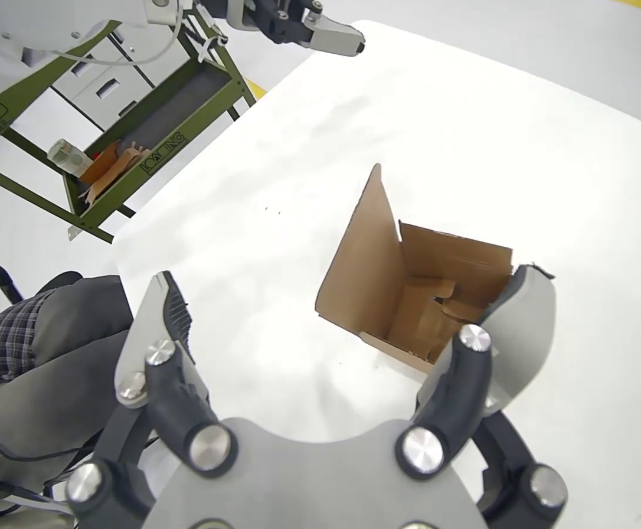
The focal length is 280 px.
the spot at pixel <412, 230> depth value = 8.1 in
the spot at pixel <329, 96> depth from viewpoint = 16.3 in
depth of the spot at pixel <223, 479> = 2.2 in
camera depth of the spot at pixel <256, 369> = 12.2 in
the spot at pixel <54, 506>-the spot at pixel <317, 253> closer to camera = the spot at pixel <317, 253>
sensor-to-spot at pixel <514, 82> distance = 12.5 in
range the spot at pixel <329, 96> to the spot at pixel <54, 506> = 40.0 in
